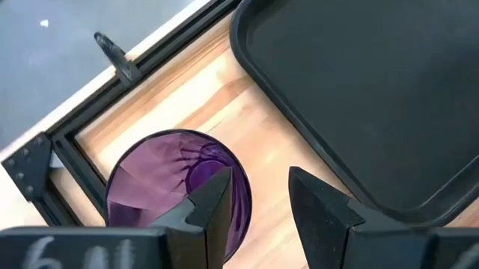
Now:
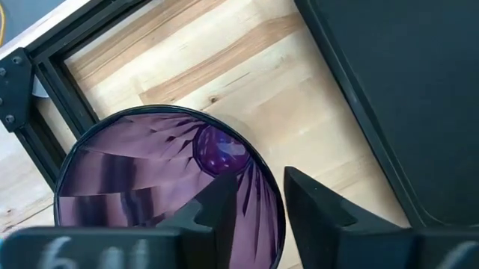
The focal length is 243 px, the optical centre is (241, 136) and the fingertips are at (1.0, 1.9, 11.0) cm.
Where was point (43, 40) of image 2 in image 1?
[60, 123]
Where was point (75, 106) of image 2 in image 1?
[85, 170]
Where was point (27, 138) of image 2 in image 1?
[43, 205]
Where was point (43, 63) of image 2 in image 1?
[59, 141]
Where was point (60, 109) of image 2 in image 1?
[74, 174]
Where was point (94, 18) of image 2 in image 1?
[99, 101]
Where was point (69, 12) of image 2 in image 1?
[80, 100]
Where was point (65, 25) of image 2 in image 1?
[76, 110]
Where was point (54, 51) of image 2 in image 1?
[68, 130]
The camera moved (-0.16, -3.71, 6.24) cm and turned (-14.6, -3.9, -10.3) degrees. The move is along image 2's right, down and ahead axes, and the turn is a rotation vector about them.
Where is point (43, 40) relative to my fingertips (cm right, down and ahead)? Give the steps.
Same point in image 1: (60, 123)
Lens distortion: small
With the camera's turn undone = (60, 123) rotated by (14.6, 3.9, 10.3) degrees = (85, 29)
Shift in x = 85 - 43 = 42 px
Pixels from centre = 85 - 241 = -156 px
Depth = (focal length * move right - pixels from centre * move ahead) / shift = (243 * (-0.16) - (-156) * 6.24) / 42 = (-38.88 - (-973.44)) / 42 = 934.56 / 42 = 22.3 cm
Right of the camera: about -18.4 cm
Down from the camera: about -8.9 cm
From the fingertips = (right, down, depth) - fingertips = (-18.4, -8.9, 22.3) - (1.0, 1.9, 11.0) = (-19.4, -10.8, 11.3) cm
Would closing now pinch that exact spot? no
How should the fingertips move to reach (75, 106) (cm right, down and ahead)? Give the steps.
Same point in image 1: (85, 170)
Lens distortion: small
With the camera's turn undone = (85, 170) rotated by (14.6, 3.9, 10.3) degrees = (108, 82)
Shift in x = 108 - 75 = 33 px
Pixels from centre = 108 - 241 = -133 px
Depth = (focal length * move right - pixels from centre * move ahead) / shift = (243 * (-0.16) - (-133) * 6.24) / 33 = (-38.88 - (-829.92)) / 33 = 791.04 / 33 = 24.0 cm
Right of the camera: about -16.6 cm
Down from the camera: about -3.0 cm
From the fingertips = (right, down, depth) - fingertips = (-16.6, -3.0, 24.0) - (1.0, 1.9, 11.0) = (-17.6, -4.9, 13.0) cm
Would closing now pinch that exact spot? no
